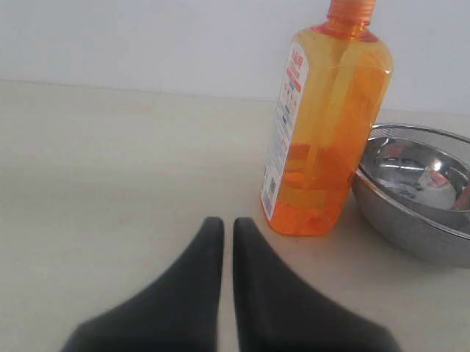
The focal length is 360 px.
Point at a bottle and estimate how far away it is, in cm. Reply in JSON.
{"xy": [338, 69], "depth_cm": 29.2}
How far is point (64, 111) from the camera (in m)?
0.562
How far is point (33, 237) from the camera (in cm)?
34.2
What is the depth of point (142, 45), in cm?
60.8
